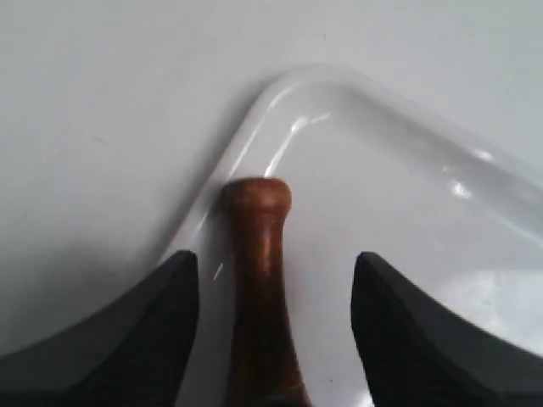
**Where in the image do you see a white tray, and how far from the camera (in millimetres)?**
<399, 170>, 162 millimeters

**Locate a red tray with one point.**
I can't see the red tray here.

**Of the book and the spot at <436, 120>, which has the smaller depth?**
There isn't a book in this view.

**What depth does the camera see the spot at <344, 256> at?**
156 millimeters or so.

